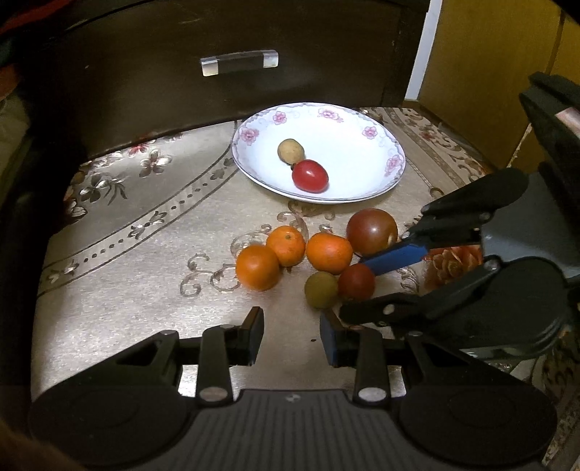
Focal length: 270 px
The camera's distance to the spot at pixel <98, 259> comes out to 201 mm.
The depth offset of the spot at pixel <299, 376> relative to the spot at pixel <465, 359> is 97 mm.
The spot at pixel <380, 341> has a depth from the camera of 91 mm.
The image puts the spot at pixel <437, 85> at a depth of 696 mm.
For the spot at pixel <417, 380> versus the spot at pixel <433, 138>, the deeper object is the spot at pixel <433, 138>.
